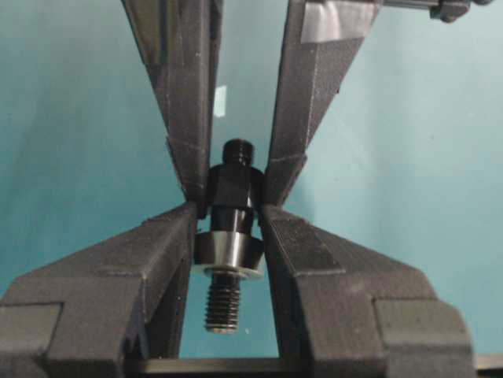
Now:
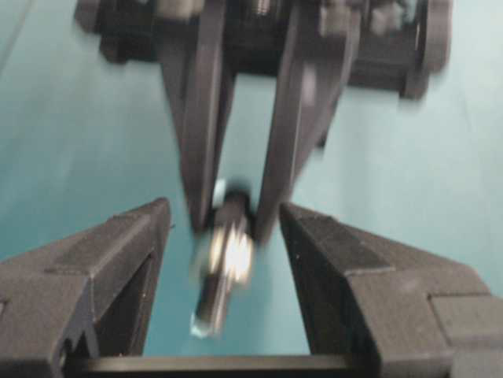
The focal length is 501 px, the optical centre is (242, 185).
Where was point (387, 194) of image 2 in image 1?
[418, 103]
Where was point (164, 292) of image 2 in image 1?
hidden
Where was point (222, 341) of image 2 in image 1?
hidden
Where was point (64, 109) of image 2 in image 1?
[32, 28]
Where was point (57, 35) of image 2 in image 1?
out of view
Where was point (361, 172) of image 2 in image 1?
[386, 80]
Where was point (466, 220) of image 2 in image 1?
out of view
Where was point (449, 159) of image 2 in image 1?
[489, 59]
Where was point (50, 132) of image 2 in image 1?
[16, 55]
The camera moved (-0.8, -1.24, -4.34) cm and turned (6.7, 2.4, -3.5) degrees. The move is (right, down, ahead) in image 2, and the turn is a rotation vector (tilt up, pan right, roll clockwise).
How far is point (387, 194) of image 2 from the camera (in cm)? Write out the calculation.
Match in image 1: (418, 103)
Lens distortion: small
Corrected for the turn = (418, 103) rotated by (-6.7, -2.4, 3.5) degrees = (396, 173)
Parallax in y = 173 - 194 = -21 px
Pixels from centre = 173 - 185 = -12 px
Depth = (focal length × move down - pixels from centre × move ahead) / parallax = (501 × (-1.24) - (-12) × (-4.34)) / (-21) = (-621.24 - 52.08) / (-21) = -673.32 / (-21) = 32.1 cm
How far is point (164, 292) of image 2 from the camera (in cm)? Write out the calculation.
Match in image 1: hidden, so can't triangulate
Depth ≈ 25.9 cm
